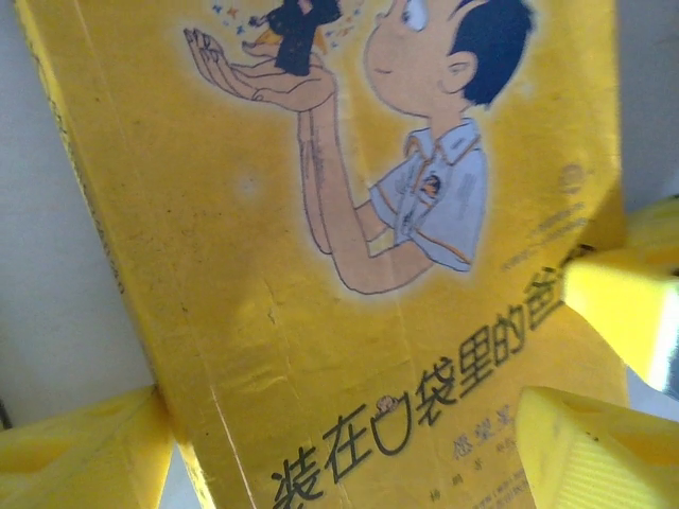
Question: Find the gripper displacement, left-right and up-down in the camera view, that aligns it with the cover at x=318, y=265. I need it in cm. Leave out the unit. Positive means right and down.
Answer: [-0.7, -2.8]

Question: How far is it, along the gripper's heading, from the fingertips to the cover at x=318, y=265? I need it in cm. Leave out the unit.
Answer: 1.6

